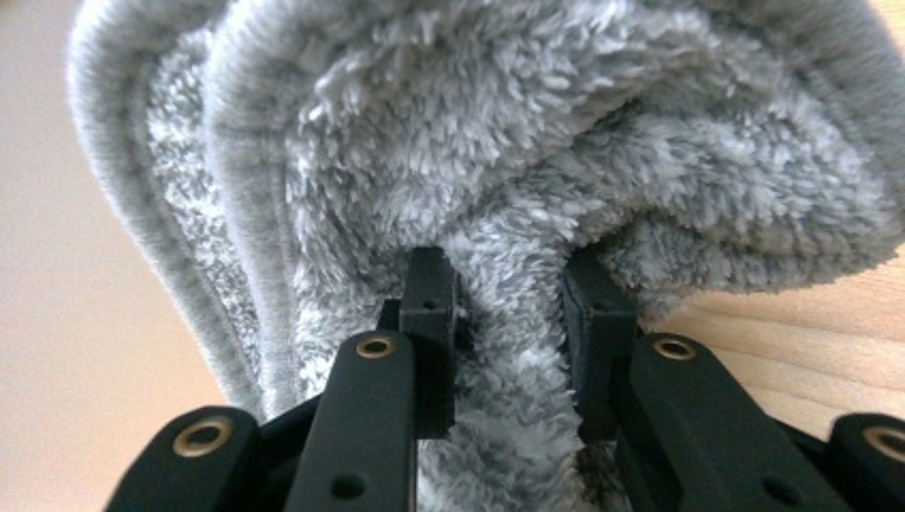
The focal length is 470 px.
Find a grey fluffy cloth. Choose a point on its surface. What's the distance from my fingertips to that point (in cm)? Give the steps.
Where the fingertips would meet: pixel (488, 282), depth ~ 11.2 cm
Grey fluffy cloth: pixel (319, 135), depth ~ 8.2 cm
Ahead = object depth - fingertip depth = 8.2 - 11.2 = -3.0 cm
Right of the fingertips ~ -3.2 cm
Down from the fingertips ~ -2.8 cm
Distance = sqrt(ahead**2 + right**2 + down**2) = sqrt((-3.0)**2 + (-3.2)**2 + (-2.8)**2) = 5.2 cm
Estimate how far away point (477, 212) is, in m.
0.09
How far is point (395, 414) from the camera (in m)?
0.06
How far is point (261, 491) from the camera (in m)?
0.06
